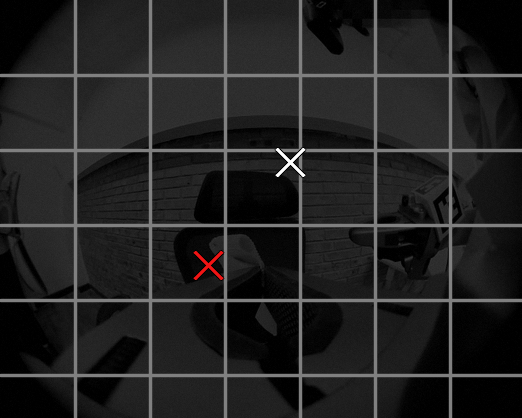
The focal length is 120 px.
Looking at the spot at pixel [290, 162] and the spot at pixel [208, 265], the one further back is the spot at pixel [290, 162].
